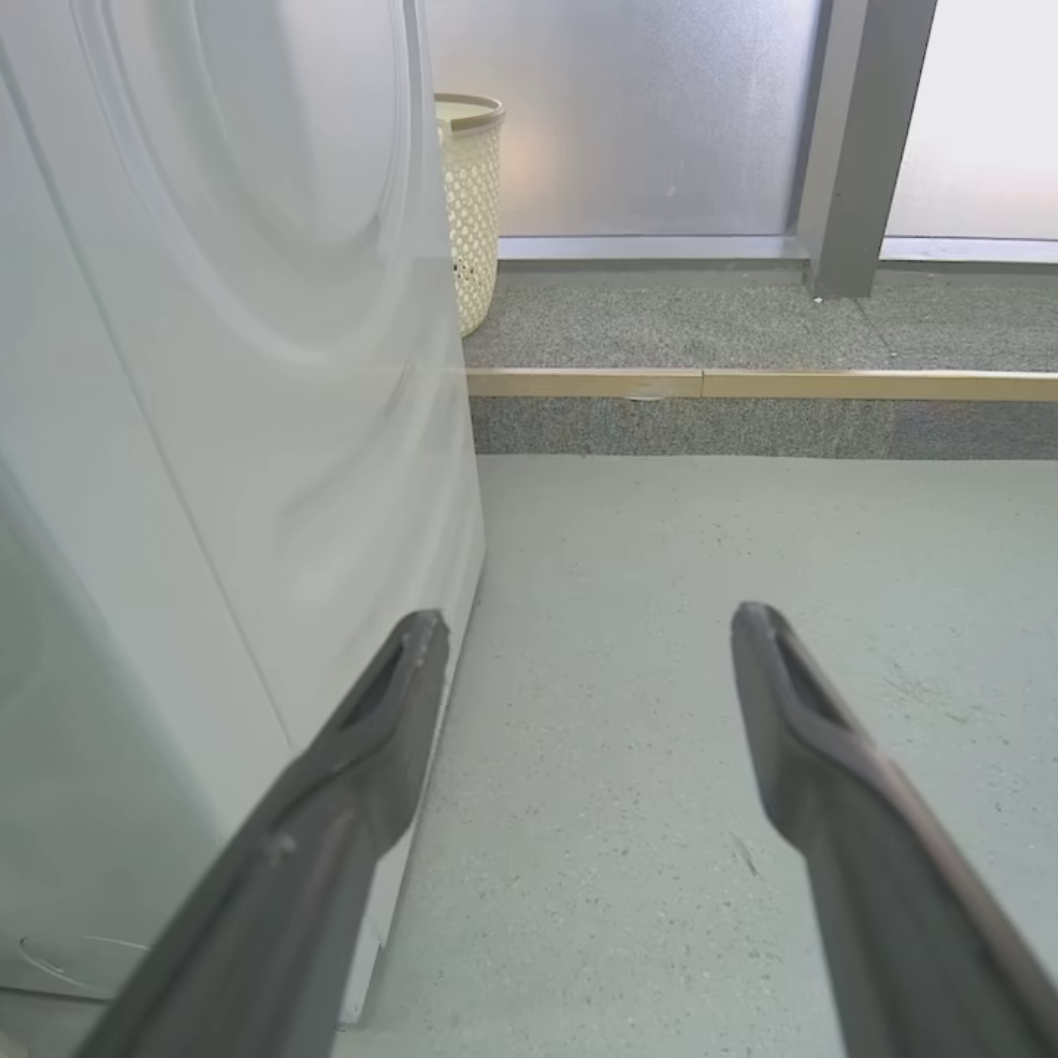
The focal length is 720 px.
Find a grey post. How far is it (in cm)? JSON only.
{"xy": [857, 147], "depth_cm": 89.1}
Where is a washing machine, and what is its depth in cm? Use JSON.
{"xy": [135, 443], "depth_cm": 21.3}
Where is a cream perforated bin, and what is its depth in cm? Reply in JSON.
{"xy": [469, 204], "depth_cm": 77.9}
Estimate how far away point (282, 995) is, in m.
0.06
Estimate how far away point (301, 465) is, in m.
0.32
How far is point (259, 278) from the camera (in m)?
0.28
